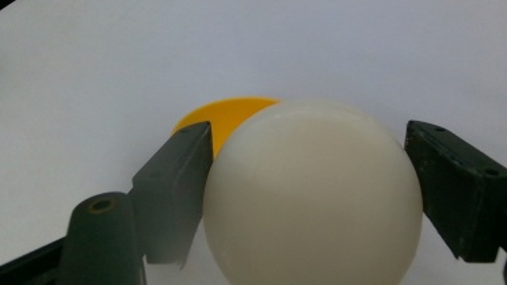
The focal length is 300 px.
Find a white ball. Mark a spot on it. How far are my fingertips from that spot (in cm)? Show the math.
Where the fingertips would meet: pixel (306, 139), depth: about 11.2 cm
White ball: pixel (313, 209), depth: about 7.4 cm
Forward = object depth - fingertip depth = 7.4 - 11.2 = -3.8 cm
Right of the fingertips: about -0.1 cm
Down from the fingertips: about 1.5 cm
Total distance = sqrt(forward^2 + right^2 + down^2) = sqrt((-3.8)^2 + (-0.1)^2 + 1.5^2) = 4.1 cm
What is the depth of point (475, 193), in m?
0.065
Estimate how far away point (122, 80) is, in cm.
25.8
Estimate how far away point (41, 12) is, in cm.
32.5
